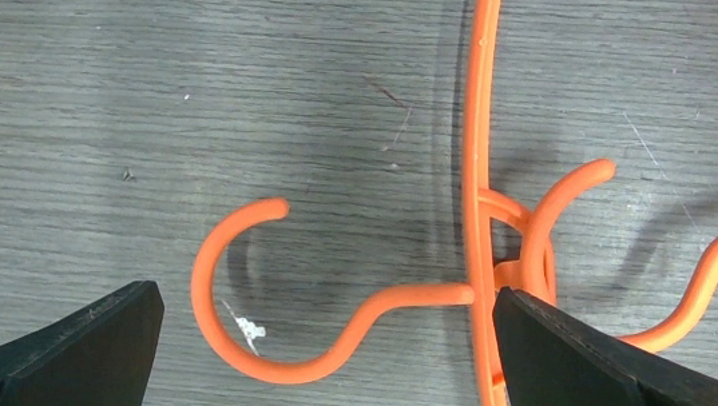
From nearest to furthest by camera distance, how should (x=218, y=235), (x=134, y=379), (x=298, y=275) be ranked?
(x=134, y=379) < (x=218, y=235) < (x=298, y=275)

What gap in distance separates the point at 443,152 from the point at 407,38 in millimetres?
38

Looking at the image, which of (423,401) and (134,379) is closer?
(134,379)

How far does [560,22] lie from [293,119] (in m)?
0.09

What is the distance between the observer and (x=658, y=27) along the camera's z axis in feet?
0.60

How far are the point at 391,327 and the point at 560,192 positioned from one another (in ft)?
0.24

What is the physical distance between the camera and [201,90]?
0.627ft

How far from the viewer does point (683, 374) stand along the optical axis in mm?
89

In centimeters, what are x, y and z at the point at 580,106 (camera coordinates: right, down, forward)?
(7.0, -3.0, 18.7)

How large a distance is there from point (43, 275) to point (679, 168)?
0.22m

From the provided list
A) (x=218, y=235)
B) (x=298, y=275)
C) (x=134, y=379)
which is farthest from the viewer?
(x=298, y=275)

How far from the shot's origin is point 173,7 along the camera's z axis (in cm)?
18.8

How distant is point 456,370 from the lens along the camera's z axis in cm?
20.0

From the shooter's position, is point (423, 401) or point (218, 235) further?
point (423, 401)

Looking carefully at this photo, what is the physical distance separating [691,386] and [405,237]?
0.386ft

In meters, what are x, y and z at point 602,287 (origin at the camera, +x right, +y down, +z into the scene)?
(0.081, 0.028, 0.194)

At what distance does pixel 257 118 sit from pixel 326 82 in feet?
0.09

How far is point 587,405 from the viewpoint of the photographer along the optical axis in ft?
0.31

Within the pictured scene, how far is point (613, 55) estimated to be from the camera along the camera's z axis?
0.18 m

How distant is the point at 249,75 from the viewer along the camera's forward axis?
7.47 inches

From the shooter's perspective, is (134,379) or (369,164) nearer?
(134,379)

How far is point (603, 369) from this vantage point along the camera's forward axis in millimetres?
90

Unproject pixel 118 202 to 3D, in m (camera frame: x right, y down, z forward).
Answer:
(-0.084, 0.000, 0.197)
